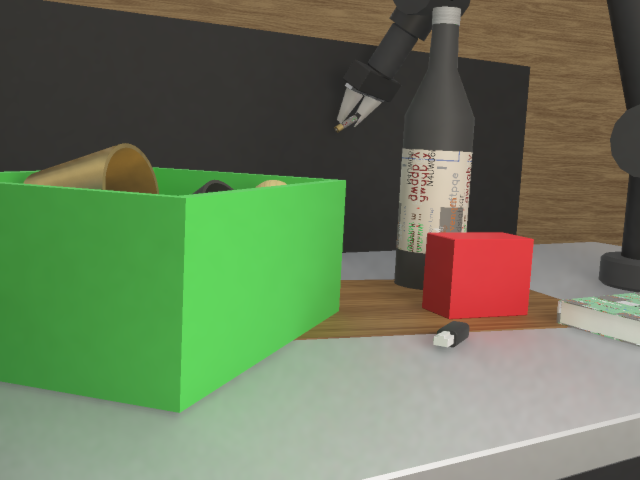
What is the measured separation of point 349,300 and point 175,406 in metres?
0.351

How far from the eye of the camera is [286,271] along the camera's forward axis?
0.577 m

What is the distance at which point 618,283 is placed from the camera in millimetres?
915

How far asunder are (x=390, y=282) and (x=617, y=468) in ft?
5.804

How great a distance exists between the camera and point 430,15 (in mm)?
1196

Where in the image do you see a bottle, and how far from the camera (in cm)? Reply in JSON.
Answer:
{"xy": [434, 154], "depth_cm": 82.3}

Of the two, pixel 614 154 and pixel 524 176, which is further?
pixel 524 176

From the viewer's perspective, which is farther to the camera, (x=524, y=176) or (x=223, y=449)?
(x=524, y=176)

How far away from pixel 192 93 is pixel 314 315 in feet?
1.984

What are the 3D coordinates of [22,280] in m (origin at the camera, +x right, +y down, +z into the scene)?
(-0.175, 0.024, 0.460)

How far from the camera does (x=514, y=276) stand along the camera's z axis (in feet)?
2.386

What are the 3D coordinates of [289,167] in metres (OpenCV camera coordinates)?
(-0.049, -0.117, 1.262)

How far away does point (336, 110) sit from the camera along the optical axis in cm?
129.6

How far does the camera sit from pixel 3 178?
0.557 meters

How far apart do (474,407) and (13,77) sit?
0.797 metres

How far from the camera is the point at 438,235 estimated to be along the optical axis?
28.39 inches

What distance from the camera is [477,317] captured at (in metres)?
0.717

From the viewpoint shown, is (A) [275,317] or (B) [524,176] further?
(B) [524,176]
